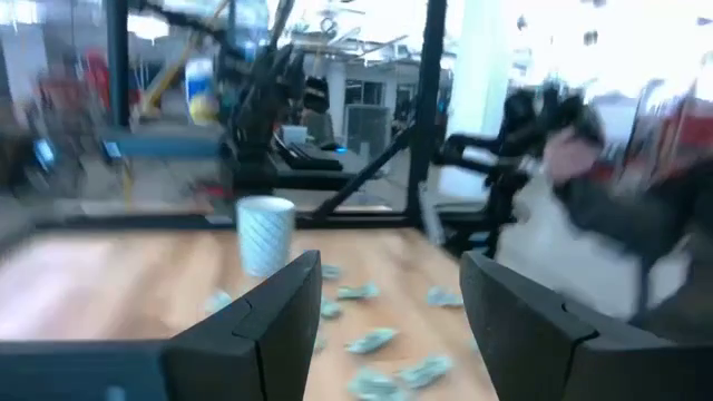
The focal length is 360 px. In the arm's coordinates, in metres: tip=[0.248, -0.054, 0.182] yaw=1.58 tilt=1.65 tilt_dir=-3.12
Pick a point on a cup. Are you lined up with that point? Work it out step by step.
Cup: at (265, 212)
Spot straight below the gripper: below the picture
Offset right in the picture ≈ -0.130 m
Offset up in the picture ≈ 0.373 m
Picture right, in the arm's axes = (cos(yaw), sin(yaw)) = (cos(1.58), sin(1.58)) = (-0.009, 1.000)
Picture up, in the arm's axes = (-sin(yaw), cos(yaw)) = (-1.000, -0.009)
Move = offset right × picture right + offset up × picture up = -0.130 × (-0.009, 1.000) + 0.373 × (-1.000, -0.009) = (-0.372, -0.133) m
Target = tip + move = (0.248, -0.054) + (-0.372, -0.133) = (-0.124, -0.187) m
Distance to move = √((-0.372)² + (-0.133)²) = 0.395 m
Lined up (within 0.02 m)? 0.395 ≥ 0.02, so no
